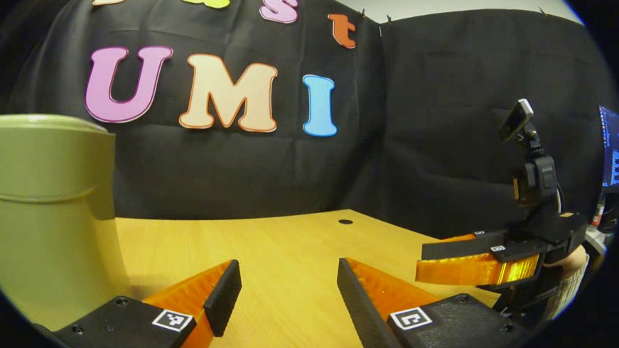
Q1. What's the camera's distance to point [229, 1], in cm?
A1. 59.4 cm

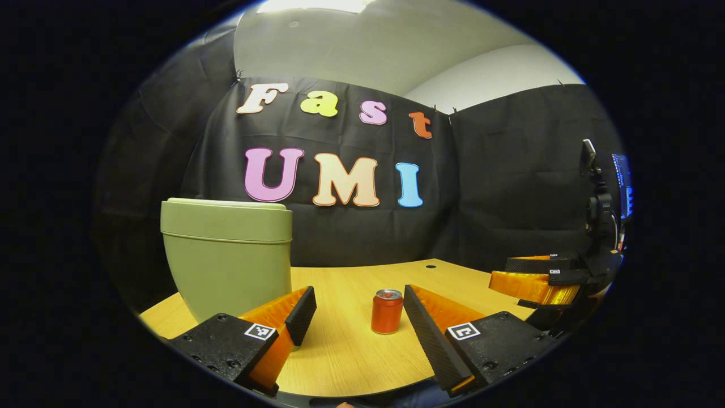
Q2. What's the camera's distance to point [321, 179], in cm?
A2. 81.4 cm

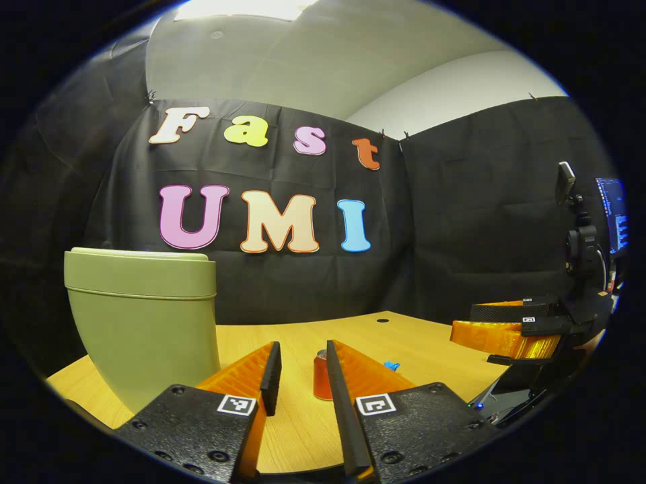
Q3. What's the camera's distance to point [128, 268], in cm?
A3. 13.0 cm

